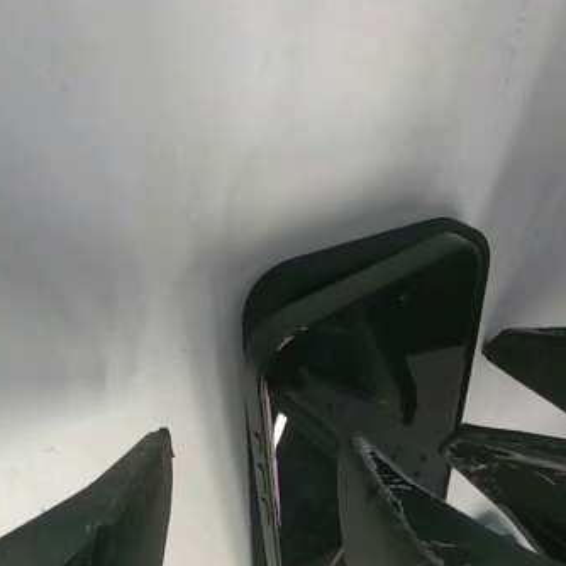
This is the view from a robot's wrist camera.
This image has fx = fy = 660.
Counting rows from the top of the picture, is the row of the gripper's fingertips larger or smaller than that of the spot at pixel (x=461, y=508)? smaller
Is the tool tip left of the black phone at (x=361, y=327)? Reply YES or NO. YES
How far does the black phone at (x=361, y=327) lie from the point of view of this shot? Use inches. 6.7 inches
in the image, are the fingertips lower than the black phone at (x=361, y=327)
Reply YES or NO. YES
